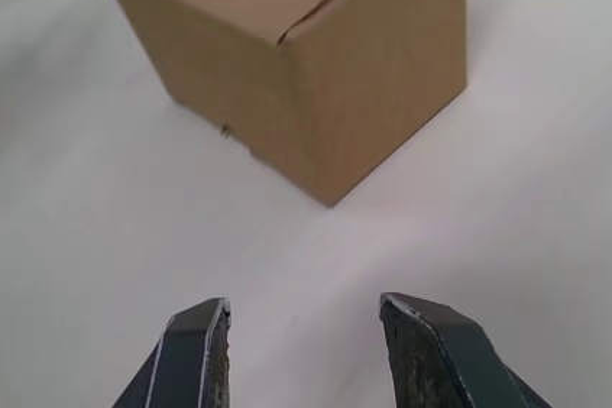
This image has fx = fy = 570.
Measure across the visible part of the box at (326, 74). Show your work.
True size ≈ 11.4 cm
Endpoints: (158, 74), (465, 74)
Size in the image = 465 - 158 = 307 px
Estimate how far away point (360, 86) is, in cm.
16.3
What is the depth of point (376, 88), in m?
0.167
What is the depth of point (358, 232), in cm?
18.3
